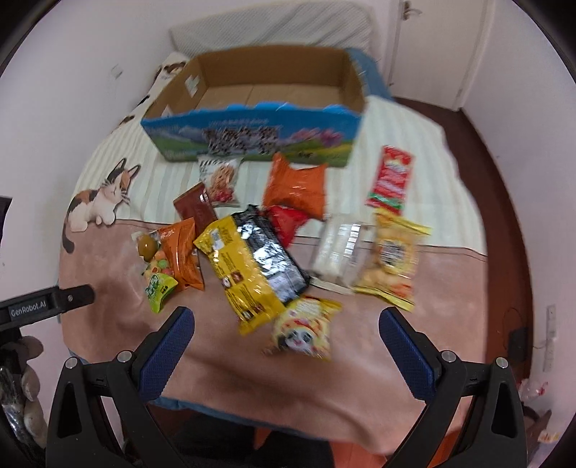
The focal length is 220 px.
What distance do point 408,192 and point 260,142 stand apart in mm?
269

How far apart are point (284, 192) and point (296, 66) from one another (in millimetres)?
335

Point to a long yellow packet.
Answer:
(245, 274)

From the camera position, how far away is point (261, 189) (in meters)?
0.36

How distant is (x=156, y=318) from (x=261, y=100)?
48.7 cm

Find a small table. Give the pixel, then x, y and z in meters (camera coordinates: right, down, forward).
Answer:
(396, 407), at (0.148, 0.231, 0.217)

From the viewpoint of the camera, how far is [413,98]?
5.442ft

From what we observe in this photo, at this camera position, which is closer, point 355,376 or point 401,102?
point 355,376

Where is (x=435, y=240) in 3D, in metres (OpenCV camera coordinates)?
(0.244, -0.003, 0.313)

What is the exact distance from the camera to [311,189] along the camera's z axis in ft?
1.11

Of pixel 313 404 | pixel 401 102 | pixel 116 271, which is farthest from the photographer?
pixel 401 102

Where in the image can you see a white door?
[443, 47]

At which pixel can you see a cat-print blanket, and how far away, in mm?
[119, 281], 329 mm

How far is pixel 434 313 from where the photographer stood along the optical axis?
27.3cm

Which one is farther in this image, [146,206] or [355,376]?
[146,206]

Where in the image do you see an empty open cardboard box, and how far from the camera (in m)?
[270,97], 0.424 m

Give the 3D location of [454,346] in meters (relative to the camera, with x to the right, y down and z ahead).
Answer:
(0.258, 0.165, 0.246)

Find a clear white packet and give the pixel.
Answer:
(338, 248)

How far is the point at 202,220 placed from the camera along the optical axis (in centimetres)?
34.4

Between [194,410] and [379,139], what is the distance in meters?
0.60

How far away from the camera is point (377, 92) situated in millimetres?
878

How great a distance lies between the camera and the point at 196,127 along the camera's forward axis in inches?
11.28

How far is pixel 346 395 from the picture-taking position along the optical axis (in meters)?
0.23
